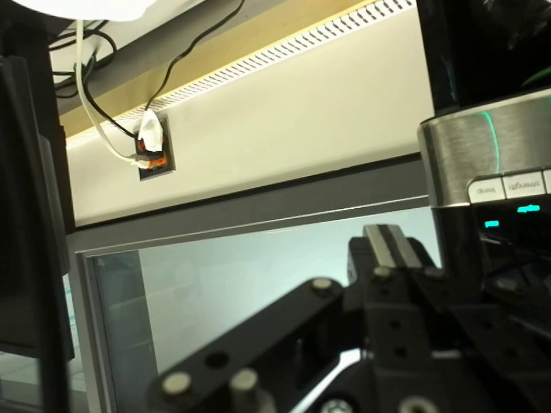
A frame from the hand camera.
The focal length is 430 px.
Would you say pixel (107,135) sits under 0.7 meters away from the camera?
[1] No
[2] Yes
[1]
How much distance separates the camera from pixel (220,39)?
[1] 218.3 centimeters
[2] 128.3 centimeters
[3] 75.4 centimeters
[3]
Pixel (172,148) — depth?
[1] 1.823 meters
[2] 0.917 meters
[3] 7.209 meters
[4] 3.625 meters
[2]
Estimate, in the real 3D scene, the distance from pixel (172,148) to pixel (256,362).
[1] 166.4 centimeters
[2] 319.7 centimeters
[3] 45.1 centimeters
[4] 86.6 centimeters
[4]
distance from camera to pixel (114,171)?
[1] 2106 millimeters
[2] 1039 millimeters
[2]
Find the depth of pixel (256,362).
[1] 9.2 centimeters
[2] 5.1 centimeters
[1]
